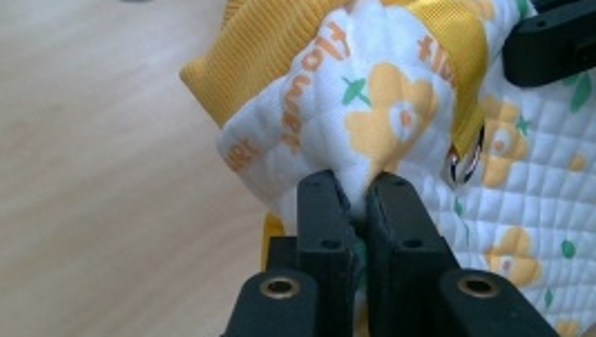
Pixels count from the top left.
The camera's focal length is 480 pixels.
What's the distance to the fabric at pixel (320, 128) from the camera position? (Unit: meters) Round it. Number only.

0.11

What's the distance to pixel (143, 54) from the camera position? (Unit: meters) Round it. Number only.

0.38

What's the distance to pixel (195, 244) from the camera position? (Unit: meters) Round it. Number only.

0.27

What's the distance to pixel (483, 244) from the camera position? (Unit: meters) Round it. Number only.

0.17

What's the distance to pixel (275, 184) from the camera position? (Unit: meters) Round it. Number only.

0.14

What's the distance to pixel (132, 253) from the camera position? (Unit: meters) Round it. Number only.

0.26

